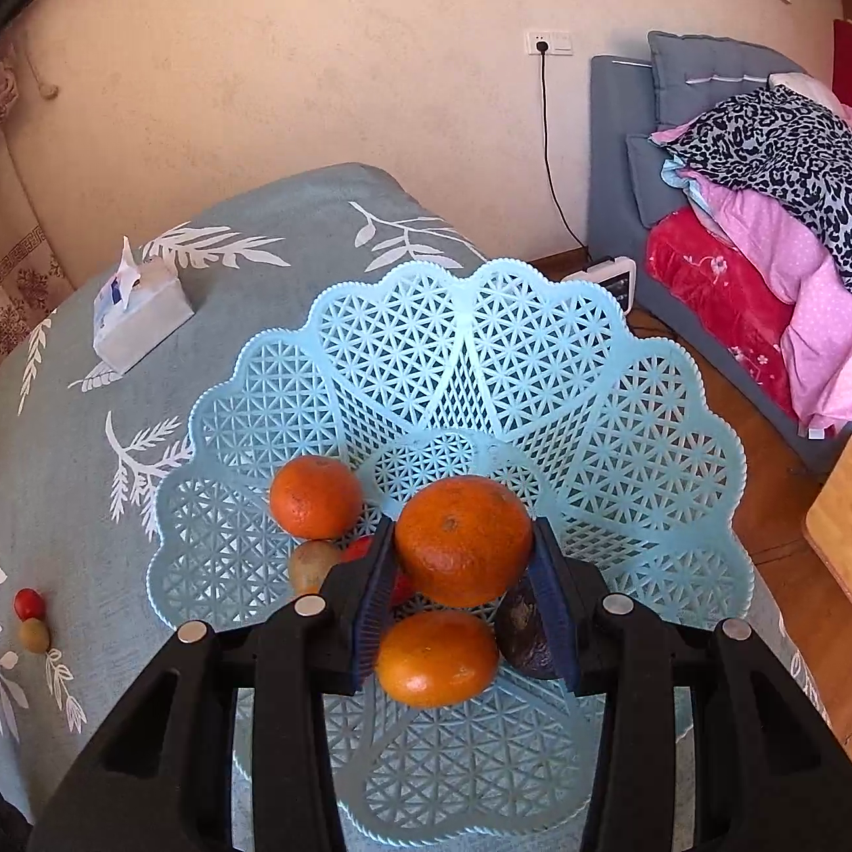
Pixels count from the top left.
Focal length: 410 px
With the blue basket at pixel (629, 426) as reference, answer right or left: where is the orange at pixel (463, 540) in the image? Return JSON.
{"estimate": "left"}

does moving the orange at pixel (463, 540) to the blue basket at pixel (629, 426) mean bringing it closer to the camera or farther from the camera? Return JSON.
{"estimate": "farther"}

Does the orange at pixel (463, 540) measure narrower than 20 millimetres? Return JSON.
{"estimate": false}

